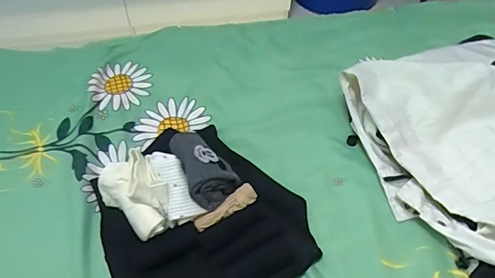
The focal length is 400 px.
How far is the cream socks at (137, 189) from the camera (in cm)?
46.0
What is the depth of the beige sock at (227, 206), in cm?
46.3
